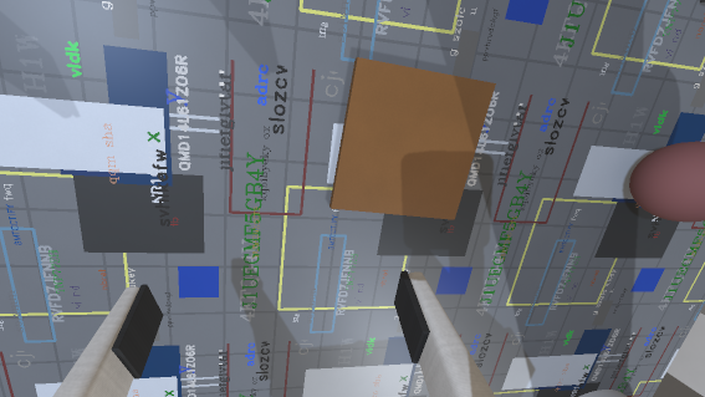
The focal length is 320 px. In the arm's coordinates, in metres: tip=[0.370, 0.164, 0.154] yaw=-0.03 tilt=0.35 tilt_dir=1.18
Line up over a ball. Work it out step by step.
Ball: at (672, 182)
Where the gripper would land: (269, 224)
Gap right in the picture ≈ 0.203 m
Gap up in the picture ≈ 0.013 m
Picture right, in the arm's axes = (cos(yaw), sin(yaw)) = (cos(-0.03), sin(-0.03)) = (1.000, -0.030)
Picture up, in the arm's axes = (-sin(yaw), cos(yaw)) = (0.030, 1.000)
Move = gap right · picture right + gap up · picture up = 0.203 · (1.000, -0.030) + 0.013 · (0.030, 1.000) = (0.203, 0.007) m
Goal = tip + move = (0.370, 0.164) + (0.203, 0.007) = (0.573, 0.171) m
Length of the move = √(0.203² + 0.007²) = 0.203 m
Lined up already (within 0.02 m)? 0.203 ≥ 0.02, so no
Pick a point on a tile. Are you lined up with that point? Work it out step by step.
Tile: at (408, 140)
Where the gripper would land: (269, 224)
Gap right in the picture ≈ 0.072 m
Gap up in the picture ≈ 0.039 m
Picture right, in the arm's axes = (cos(yaw), sin(yaw)) = (cos(-0.03), sin(-0.03)) = (1.000, -0.030)
Picture up, in the arm's axes = (-sin(yaw), cos(yaw)) = (0.030, 1.000)
Move = gap right · picture right + gap up · picture up = 0.072 · (1.000, -0.030) + 0.039 · (0.030, 1.000) = (0.073, 0.037) m
Goal = tip + move = (0.370, 0.164) + (0.073, 0.037) = (0.443, 0.201) m
Length of the move = √(0.073² + 0.037²) = 0.082 m
Lined up (within 0.02 m)? 0.082 ≥ 0.02, so no
